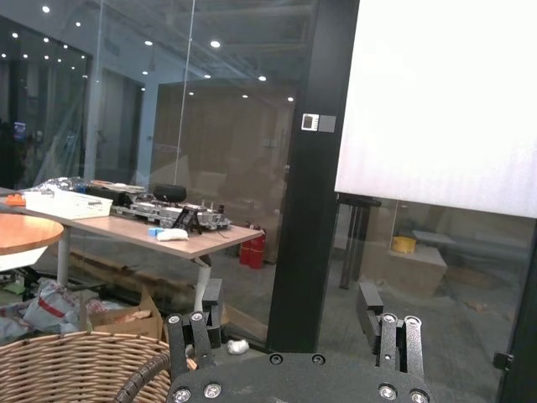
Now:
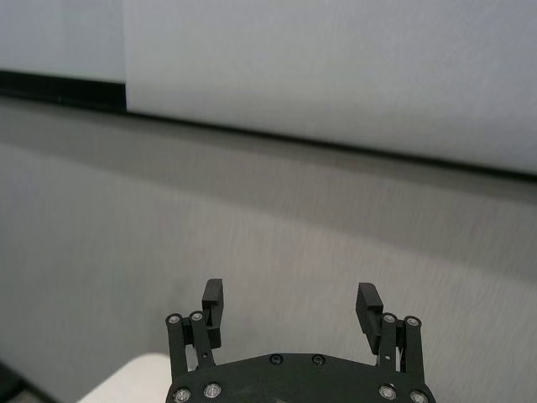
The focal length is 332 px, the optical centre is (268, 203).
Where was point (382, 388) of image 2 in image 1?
on the gripper
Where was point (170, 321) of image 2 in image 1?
on the gripper
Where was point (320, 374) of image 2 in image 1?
on the gripper
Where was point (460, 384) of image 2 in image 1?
out of view
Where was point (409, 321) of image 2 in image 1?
on the gripper
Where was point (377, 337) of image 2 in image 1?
on the gripper
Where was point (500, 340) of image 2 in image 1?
out of view
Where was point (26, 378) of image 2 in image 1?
out of view
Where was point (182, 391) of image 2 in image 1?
on the gripper
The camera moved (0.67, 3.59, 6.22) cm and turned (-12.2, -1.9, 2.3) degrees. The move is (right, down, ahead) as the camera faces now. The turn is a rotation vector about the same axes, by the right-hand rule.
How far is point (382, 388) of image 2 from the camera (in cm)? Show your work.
Match in image 1: it moves with the camera, so can't triangulate
Depth by eye ≈ 10.2 cm
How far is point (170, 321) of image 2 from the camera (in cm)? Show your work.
Match in image 1: it moves with the camera, so can't triangulate
Depth by eye ≈ 14.4 cm
